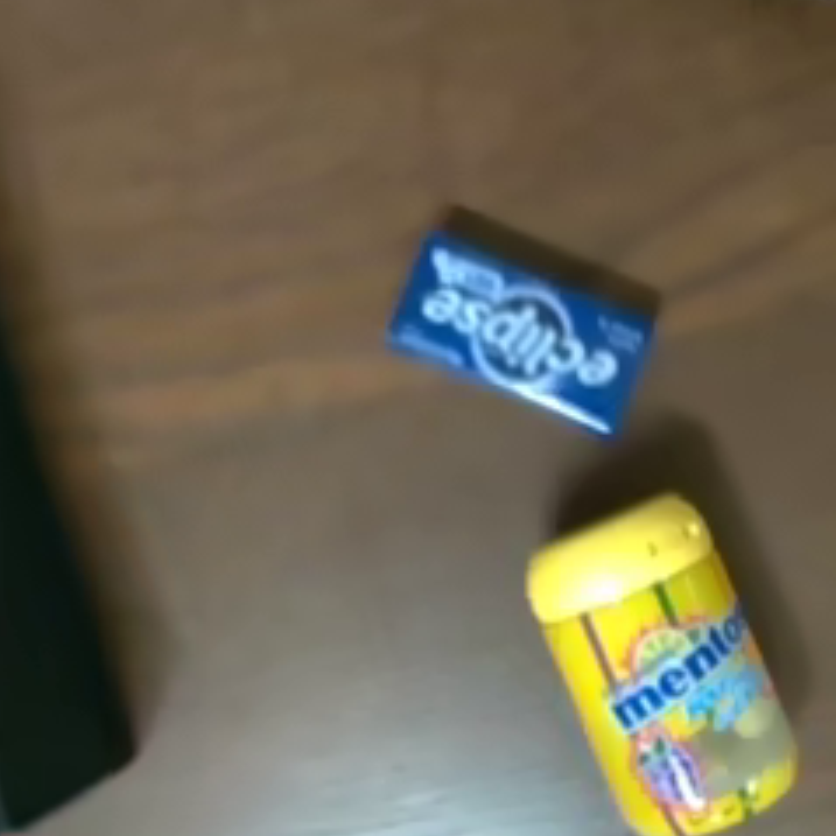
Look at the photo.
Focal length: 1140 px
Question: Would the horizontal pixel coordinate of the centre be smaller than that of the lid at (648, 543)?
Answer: Yes

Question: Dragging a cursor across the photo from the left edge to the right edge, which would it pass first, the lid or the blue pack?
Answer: The blue pack

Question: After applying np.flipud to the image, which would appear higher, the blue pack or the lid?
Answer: The lid

